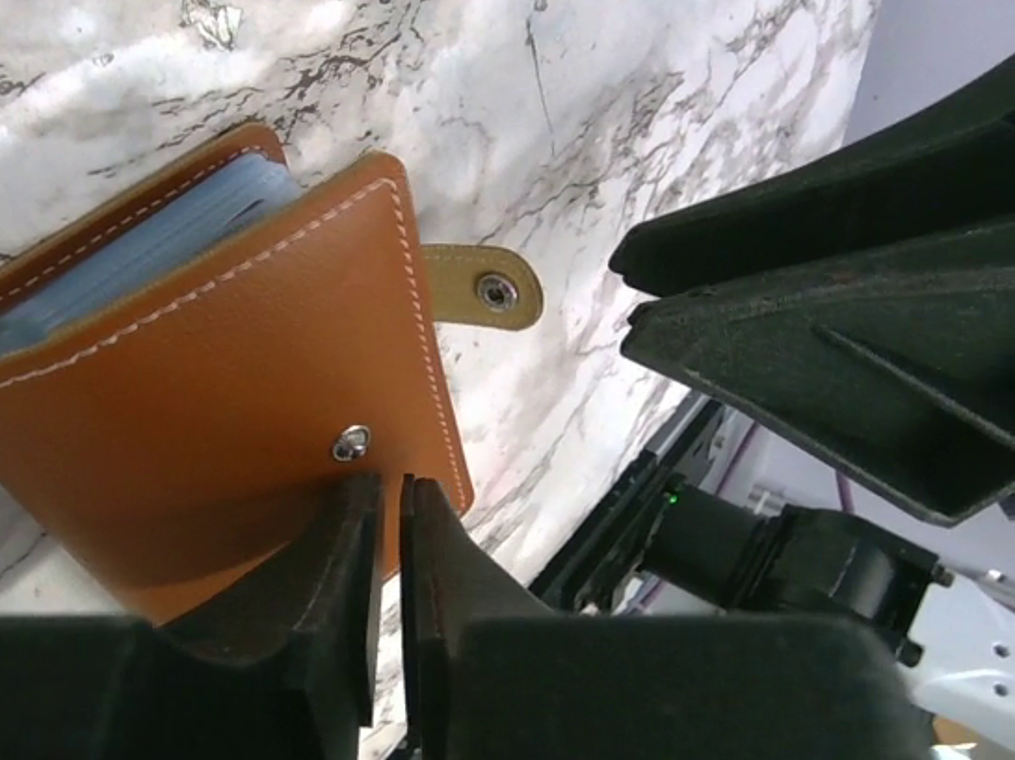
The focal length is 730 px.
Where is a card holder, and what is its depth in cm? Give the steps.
Location: (173, 424)
Opposite edges: (60, 539), (410, 206)
Size in the image = sqrt((410 - 60)^2 + (539 - 206)^2) = 483 px
Actual size: about 8.1 cm
Distance from the camera = focal length * actual size / size in the image = 730 * 8.1 / 483 = 12.2 cm
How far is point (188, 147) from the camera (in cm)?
12.8
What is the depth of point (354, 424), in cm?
13.7
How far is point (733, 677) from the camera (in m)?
0.032
